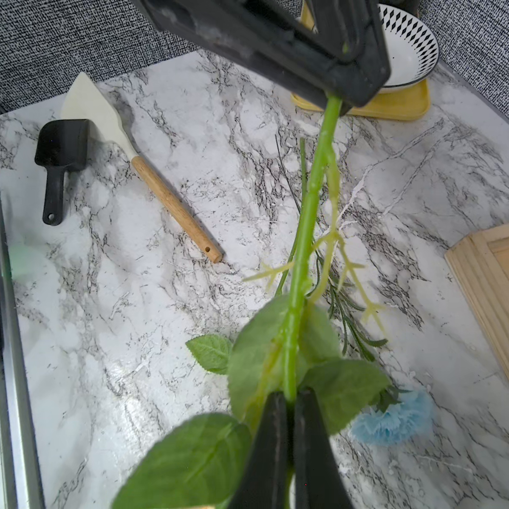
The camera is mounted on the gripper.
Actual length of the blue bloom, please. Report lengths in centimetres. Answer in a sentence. My estimate is 7.0 centimeters.
